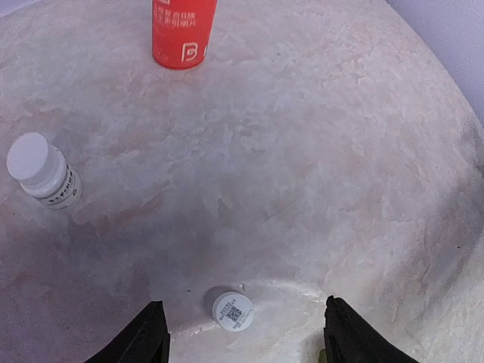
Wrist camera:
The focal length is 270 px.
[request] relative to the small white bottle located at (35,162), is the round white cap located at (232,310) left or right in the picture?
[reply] right
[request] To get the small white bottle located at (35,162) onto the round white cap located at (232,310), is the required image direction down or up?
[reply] down
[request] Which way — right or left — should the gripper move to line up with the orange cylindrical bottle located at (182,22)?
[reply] left
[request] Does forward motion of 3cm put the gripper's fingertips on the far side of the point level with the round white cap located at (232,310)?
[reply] no
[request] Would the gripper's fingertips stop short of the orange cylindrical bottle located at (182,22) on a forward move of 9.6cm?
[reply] yes
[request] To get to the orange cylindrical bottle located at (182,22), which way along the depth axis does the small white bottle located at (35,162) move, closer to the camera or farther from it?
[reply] farther
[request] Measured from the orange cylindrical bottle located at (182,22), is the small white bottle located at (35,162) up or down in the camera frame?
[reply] down
